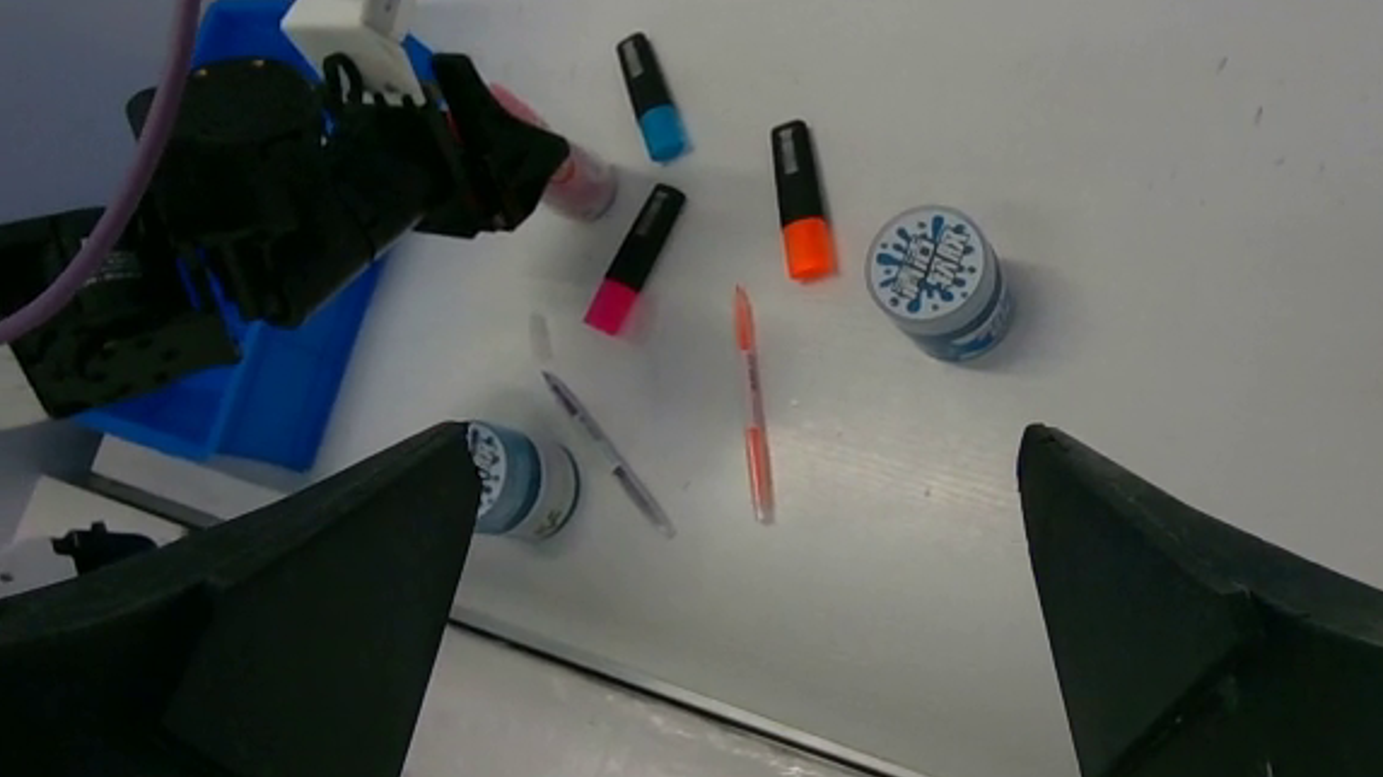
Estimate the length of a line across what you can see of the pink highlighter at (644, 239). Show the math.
Real span ≈ 10.3 cm
Endpoints: (600, 328), (672, 185)
Span in the image = √((672 − 600)² + (328 − 185)²) = 160 px
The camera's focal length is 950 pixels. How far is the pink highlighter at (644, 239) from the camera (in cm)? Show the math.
Distance from the camera = focal length × real span / span in the image = 950 × 10.3 / 160 = 61.2 cm
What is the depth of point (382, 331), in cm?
69.6
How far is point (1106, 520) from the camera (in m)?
0.108
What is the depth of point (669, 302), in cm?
60.5
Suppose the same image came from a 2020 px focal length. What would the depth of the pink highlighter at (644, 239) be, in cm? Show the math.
Distance from the camera = focal length × real span / span in the image = 2020 × 10.3 / 160 = 130.0 cm
